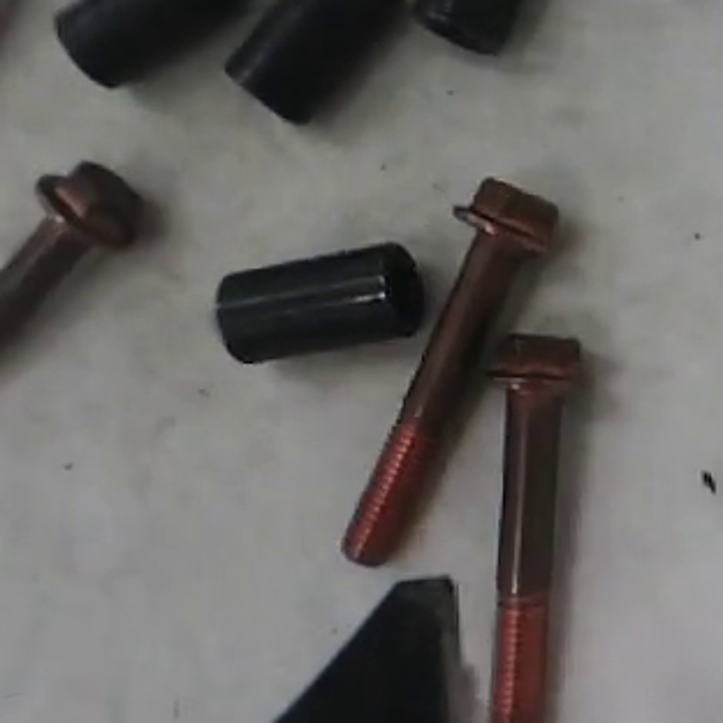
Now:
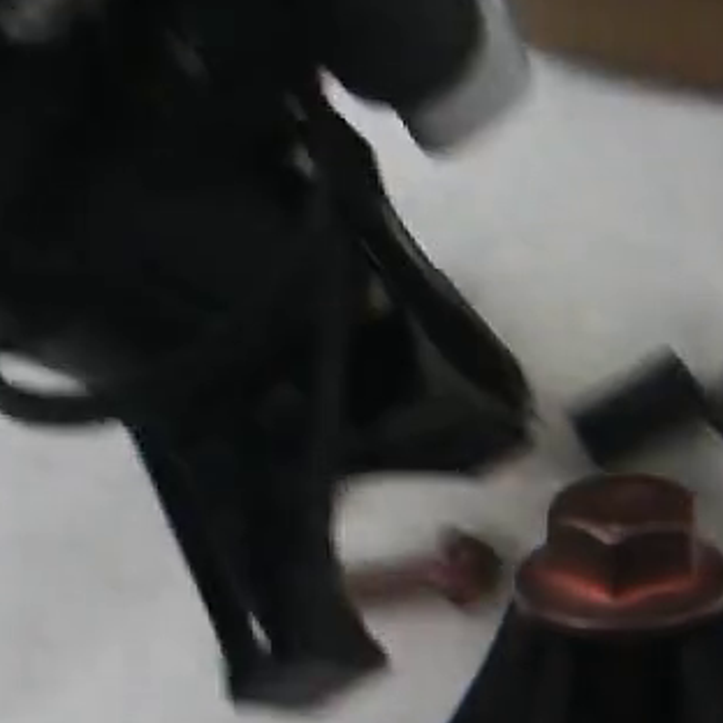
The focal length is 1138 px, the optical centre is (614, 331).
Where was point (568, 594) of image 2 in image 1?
on the gripper
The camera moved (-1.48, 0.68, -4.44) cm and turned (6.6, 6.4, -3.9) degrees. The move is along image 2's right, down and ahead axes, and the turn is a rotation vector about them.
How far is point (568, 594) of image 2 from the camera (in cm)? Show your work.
Same point in image 1: it moves with the camera, so can't triangulate
Depth ≈ 10.1 cm
